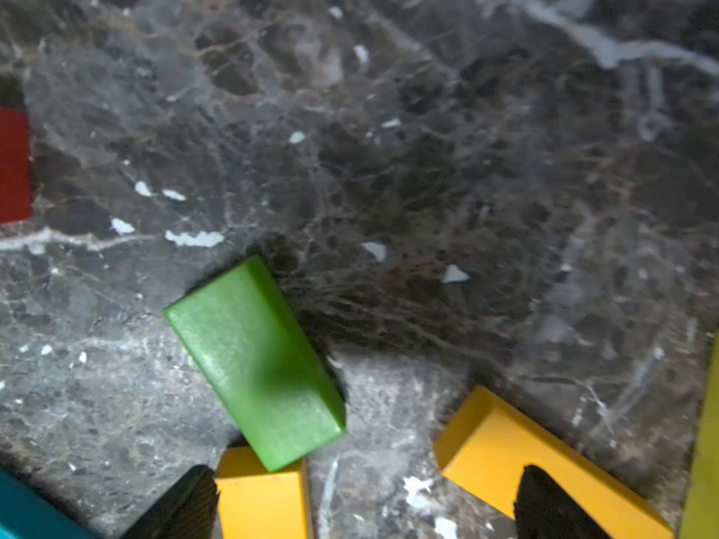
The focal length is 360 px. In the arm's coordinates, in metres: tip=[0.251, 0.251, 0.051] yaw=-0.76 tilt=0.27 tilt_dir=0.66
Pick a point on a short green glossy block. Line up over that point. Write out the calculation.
Short green glossy block: pixel (256, 361)
Going straight down, the gripper lands at: (360, 397)
Gap right in the image: about -0.032 m
Gap up in the image: about 0.021 m
Image right, in the arm's axes = (cos(yaw), sin(yaw)) = (cos(-0.76), sin(-0.76)) = (0.725, -0.689)
Image up, in the arm's axes = (-sin(yaw), cos(yaw)) = (0.689, 0.725)
Move = gap right * image right + gap up * image up = -0.032 * (0.725, -0.689) + 0.021 * (0.689, 0.725) = (-0.009, 0.037) m
Target = tip + move = (0.251, 0.251) + (-0.009, 0.037) = (0.242, 0.288) m
Length of the move = sqrt((-0.009)^2 + 0.037^2) = 0.038 m
Lined up before moving (within 0.02 m)? 0.038 >= 0.02, so no
